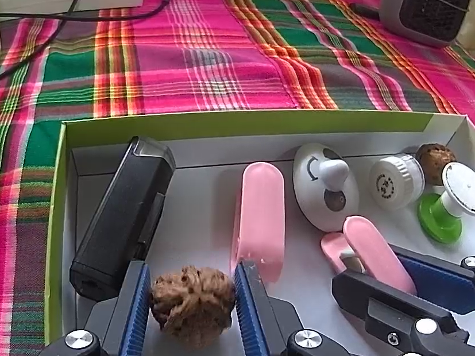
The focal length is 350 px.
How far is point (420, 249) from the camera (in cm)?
15.4
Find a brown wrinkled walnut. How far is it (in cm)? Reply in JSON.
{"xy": [192, 300], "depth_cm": 10.0}
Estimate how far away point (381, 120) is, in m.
0.171
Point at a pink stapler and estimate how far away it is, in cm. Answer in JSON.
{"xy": [259, 207], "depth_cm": 13.5}
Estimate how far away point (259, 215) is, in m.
0.133
